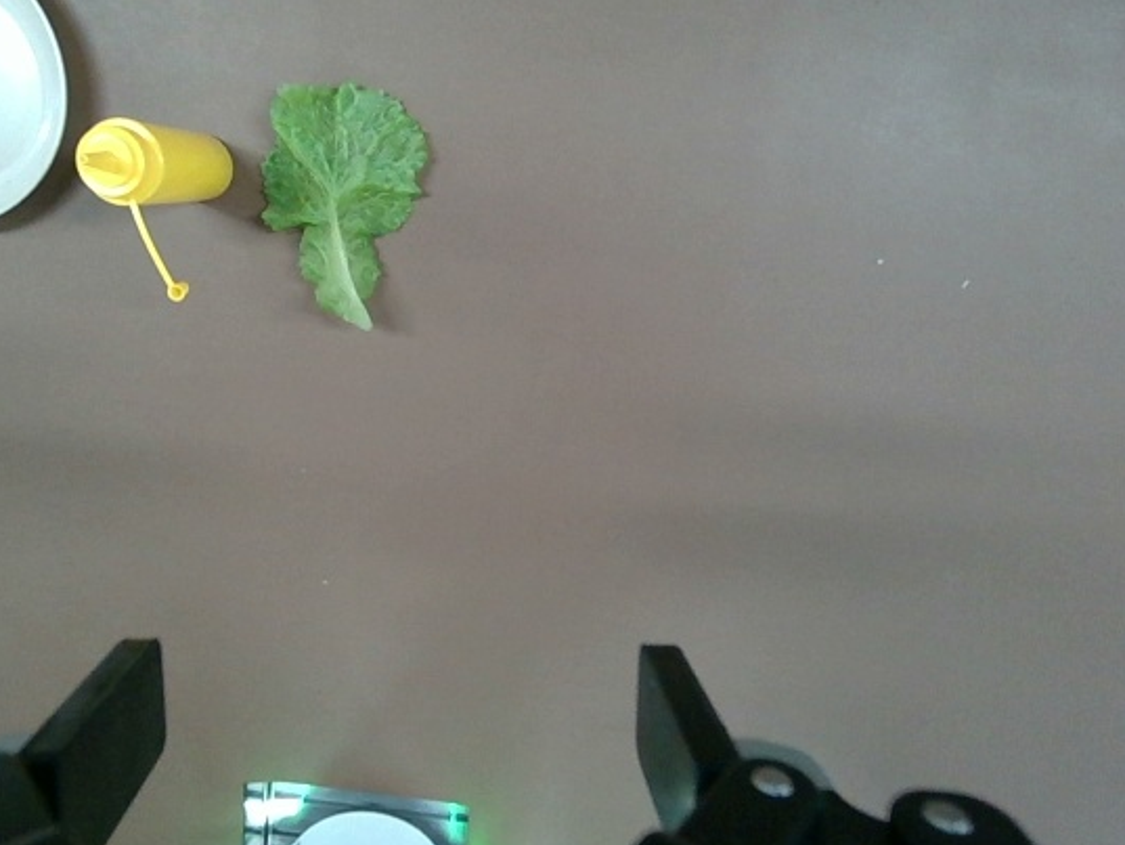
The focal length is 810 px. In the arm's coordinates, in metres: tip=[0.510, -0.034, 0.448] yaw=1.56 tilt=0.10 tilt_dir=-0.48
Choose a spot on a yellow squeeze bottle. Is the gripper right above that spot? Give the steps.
Yellow squeeze bottle: at (133, 164)
Spot straight below the gripper: (468, 325)
Gap right in the picture: about -0.178 m
Gap up in the picture: about 0.113 m
Picture right, in the arm's axes = (cos(yaw), sin(yaw)) = (cos(1.56), sin(1.56)) = (0.011, 1.000)
Picture up, in the arm's axes = (-sin(yaw), cos(yaw)) = (-1.000, 0.011)
Move = gap right * picture right + gap up * picture up = -0.178 * (0.011, 1.000) + 0.113 * (-1.000, 0.011) = (-0.115, -0.177) m
Target = tip + move = (0.510, -0.034) + (-0.115, -0.177) = (0.395, -0.211) m
Distance to move = sqrt((-0.115)^2 + (-0.177)^2) = 0.211 m
Lined up (within 0.02 m)? 0.211 >= 0.02, so no
